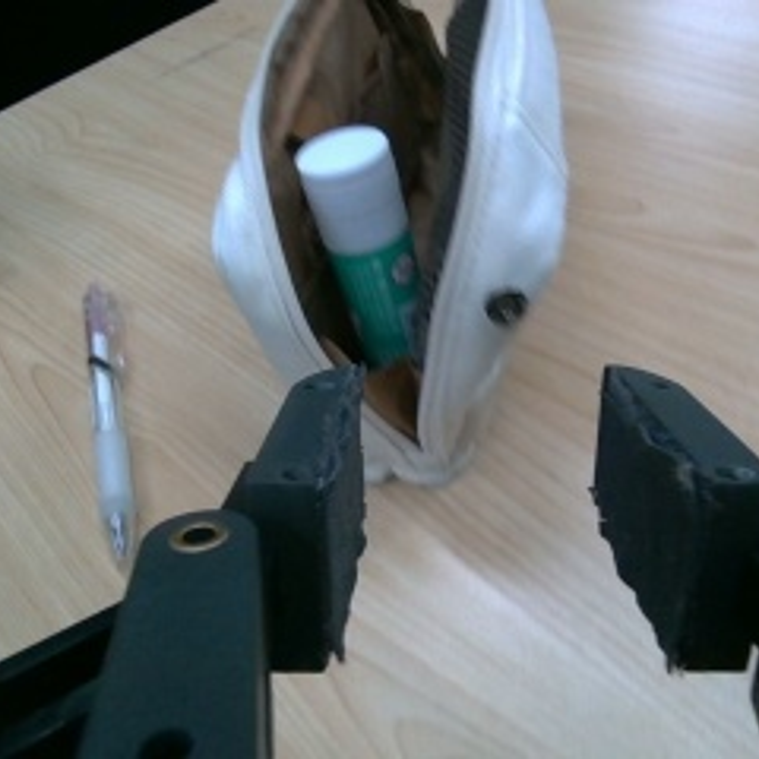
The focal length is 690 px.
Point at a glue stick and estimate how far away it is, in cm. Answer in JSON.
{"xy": [346, 159], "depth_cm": 17.6}
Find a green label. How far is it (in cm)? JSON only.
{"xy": [377, 276], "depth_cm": 19.2}
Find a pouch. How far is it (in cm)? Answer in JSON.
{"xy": [475, 197], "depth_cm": 15.8}
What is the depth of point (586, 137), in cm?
34.5
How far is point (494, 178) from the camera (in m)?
0.16
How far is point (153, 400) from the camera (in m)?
0.27
